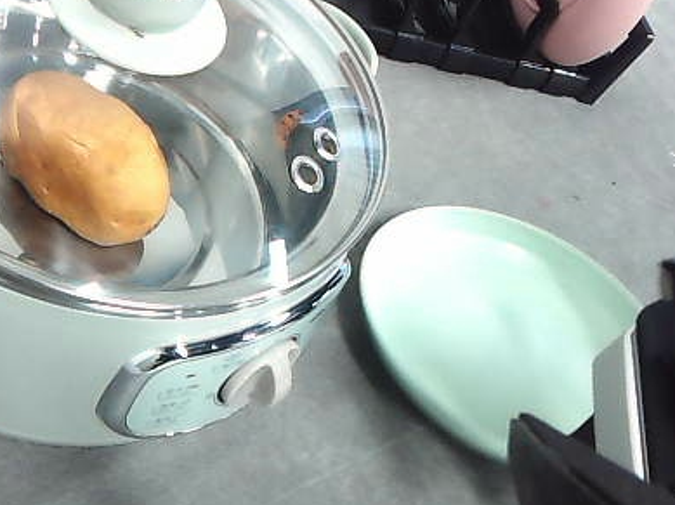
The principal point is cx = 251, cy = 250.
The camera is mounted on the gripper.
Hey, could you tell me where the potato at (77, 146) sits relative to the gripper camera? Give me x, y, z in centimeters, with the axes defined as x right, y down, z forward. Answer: (-7.8, -4.6, 35.3)
